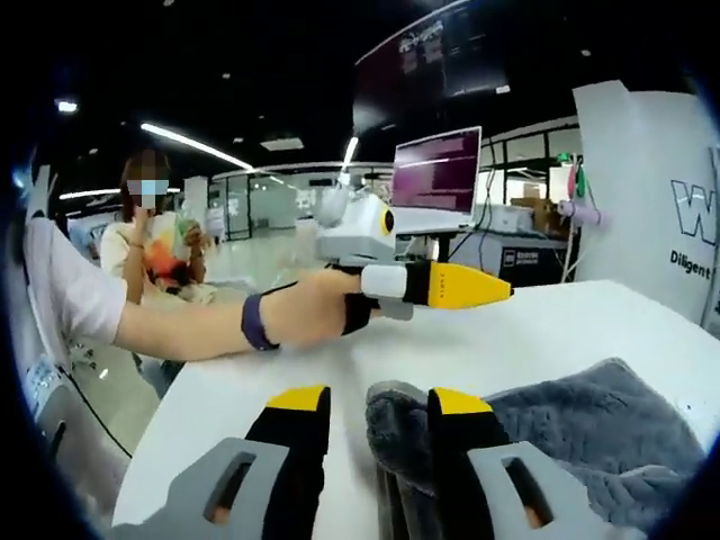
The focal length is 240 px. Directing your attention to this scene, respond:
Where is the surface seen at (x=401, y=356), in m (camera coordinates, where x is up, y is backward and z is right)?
(-0.087, -0.266, 0.030)

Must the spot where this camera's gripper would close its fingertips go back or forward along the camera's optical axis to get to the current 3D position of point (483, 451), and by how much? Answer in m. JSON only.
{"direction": "back", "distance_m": 0.068}

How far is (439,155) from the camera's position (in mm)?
557

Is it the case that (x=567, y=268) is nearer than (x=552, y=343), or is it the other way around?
(x=552, y=343)

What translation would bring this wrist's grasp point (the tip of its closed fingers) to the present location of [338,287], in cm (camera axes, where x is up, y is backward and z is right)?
(5.0, -8.0, -4.4)

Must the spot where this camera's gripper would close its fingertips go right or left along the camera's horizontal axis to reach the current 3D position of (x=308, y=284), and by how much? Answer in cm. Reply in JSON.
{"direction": "left", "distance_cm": 7.3}

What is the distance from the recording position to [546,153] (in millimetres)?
2575

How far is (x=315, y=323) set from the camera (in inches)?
8.76

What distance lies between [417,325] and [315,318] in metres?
0.17

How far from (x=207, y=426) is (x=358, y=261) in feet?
0.68

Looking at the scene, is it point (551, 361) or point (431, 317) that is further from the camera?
point (431, 317)

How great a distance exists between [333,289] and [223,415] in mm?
160

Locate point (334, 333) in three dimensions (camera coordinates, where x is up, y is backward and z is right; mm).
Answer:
(-53, -236, -41)

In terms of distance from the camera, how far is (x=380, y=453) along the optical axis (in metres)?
0.11

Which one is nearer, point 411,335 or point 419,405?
point 419,405

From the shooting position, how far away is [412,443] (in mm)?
113

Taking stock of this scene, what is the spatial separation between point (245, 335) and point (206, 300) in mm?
602

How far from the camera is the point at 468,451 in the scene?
0.06 meters

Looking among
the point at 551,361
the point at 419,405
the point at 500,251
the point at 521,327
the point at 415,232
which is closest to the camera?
the point at 419,405

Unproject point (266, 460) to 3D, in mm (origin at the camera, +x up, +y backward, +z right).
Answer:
(-56, -52, -34)

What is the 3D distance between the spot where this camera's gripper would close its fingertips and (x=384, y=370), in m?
0.12

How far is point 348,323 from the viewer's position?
0.24 meters

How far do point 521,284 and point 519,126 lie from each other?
3017mm

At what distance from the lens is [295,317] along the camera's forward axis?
219 mm

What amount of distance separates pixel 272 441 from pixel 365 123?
0.87 m

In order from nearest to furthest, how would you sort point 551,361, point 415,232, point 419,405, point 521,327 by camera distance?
point 419,405, point 551,361, point 521,327, point 415,232

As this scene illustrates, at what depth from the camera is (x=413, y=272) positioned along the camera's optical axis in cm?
15.2
